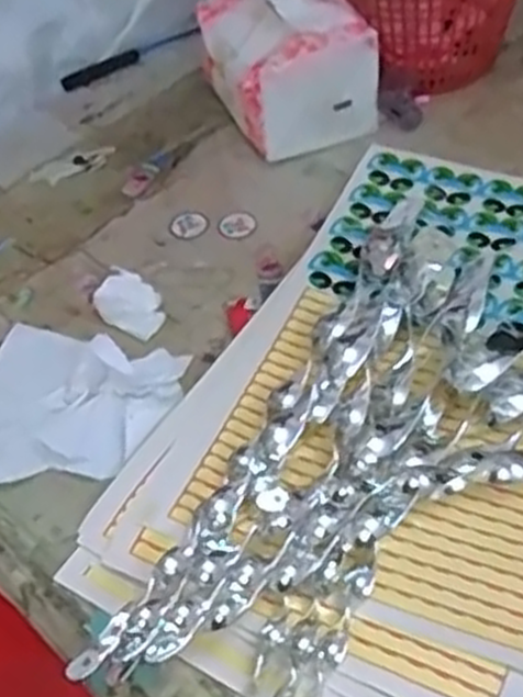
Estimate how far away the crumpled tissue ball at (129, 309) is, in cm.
56.1
